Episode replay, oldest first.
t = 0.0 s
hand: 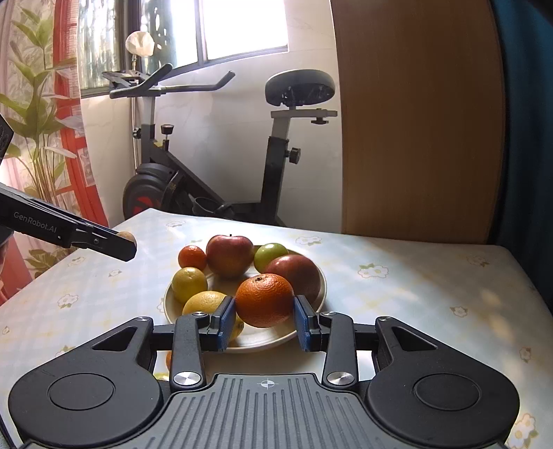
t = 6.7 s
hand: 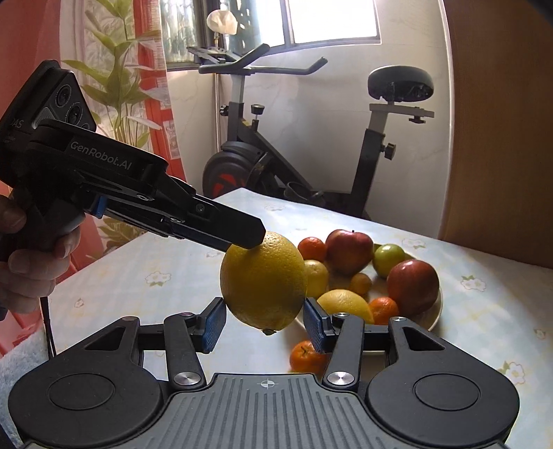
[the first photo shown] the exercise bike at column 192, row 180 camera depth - 97cm
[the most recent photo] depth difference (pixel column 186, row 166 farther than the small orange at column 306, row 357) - 110cm
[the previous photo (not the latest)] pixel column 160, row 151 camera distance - 98cm
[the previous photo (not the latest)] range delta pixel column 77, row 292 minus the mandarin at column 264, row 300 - 20cm
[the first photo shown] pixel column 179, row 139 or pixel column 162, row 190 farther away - Pixel column 179, row 139
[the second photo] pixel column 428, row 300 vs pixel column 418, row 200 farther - Pixel column 418, row 200
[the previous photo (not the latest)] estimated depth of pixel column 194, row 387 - 5cm
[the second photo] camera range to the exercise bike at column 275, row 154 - 100cm
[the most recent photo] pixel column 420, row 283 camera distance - 24cm
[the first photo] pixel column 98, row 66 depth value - 115cm
